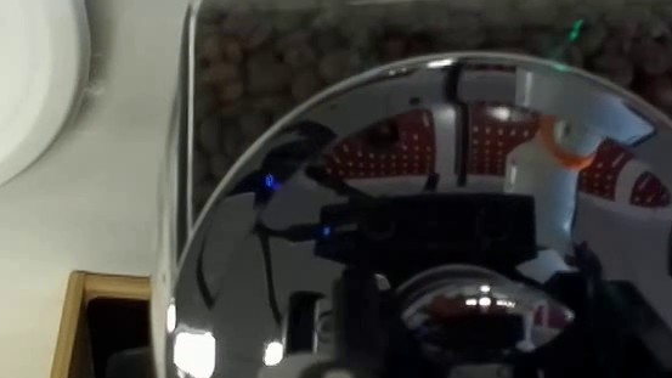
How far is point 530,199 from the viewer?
188 mm

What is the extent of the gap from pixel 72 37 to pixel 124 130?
0.221ft

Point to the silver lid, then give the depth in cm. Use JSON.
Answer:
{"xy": [469, 131], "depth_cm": 19.0}

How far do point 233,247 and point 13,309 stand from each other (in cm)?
30.4

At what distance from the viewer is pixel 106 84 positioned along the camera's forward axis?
1.085 ft

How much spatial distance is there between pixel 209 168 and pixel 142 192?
16.8cm

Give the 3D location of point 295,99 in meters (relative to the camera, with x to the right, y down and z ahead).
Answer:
(-0.010, -0.022, 0.220)

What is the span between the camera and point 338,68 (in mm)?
221

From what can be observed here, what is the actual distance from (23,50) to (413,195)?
172 mm

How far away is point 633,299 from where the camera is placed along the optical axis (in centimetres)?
15.4

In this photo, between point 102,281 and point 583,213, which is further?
point 102,281

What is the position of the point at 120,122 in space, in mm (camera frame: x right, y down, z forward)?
(-84, -26, 347)

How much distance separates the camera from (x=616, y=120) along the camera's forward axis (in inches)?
7.46

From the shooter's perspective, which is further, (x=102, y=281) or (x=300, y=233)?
(x=102, y=281)

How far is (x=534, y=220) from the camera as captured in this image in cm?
18.8

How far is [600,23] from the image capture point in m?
0.228

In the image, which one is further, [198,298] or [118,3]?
[118,3]

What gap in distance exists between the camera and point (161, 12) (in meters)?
0.305
